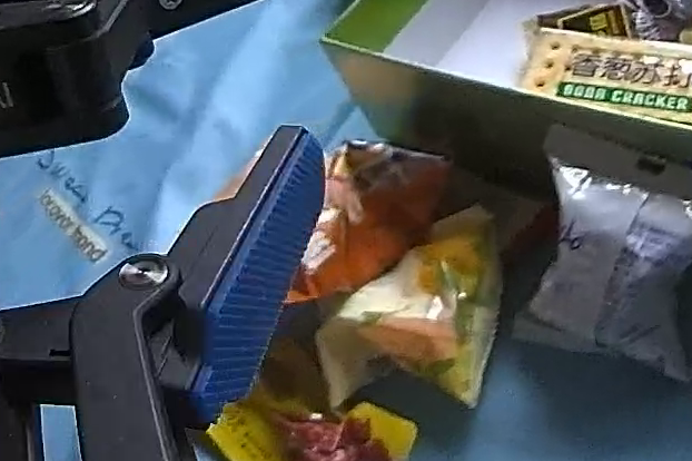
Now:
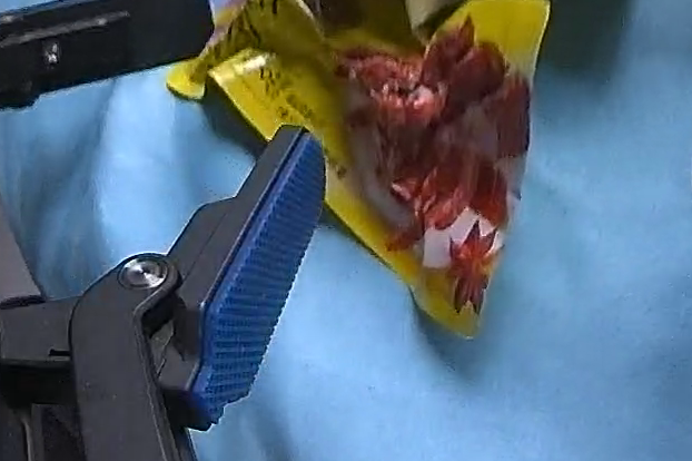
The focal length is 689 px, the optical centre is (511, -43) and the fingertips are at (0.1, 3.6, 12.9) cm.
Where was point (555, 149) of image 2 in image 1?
out of view
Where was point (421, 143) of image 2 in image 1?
out of view
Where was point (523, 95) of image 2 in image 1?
out of view
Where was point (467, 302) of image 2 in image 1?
out of view
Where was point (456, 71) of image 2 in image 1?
[360, 447]
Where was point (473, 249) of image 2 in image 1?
out of view
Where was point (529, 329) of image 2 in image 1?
out of view
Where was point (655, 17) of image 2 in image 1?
[493, 417]
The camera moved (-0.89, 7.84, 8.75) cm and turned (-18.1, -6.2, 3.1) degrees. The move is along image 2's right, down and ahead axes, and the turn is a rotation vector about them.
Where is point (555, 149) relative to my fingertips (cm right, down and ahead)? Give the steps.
In image 1: out of view, so can't triangulate
Estimated depth ≈ 15.4 cm
Right of the camera = (x - centre x) * depth / focal length = (555 - 511) * 15.4 / 689 = 1.0 cm
Down from the camera = (y - centre y) * depth / focal length = (149 - (-43)) * 15.4 / 689 = 4.3 cm
Offset = (right, down, depth) - fingertips = (1.0, 4.3, 15.4) - (0.1, 3.6, 12.9) = (0.9, 0.7, 2.5) cm
Would the fingertips close on that exact spot? no
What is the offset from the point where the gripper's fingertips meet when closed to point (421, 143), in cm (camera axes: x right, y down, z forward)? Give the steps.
In image 1: out of view, so can't triangulate
Estimated depth ≈ 15.4 cm
Right of the camera ≈ -2.1 cm
Down from the camera ≈ 4.3 cm
Offset = (right, down, depth) - fingertips = (-2.1, 4.3, 15.4) - (0.1, 3.6, 12.9) = (-2.2, 0.7, 2.5) cm
Would the fingertips close on that exact spot? no
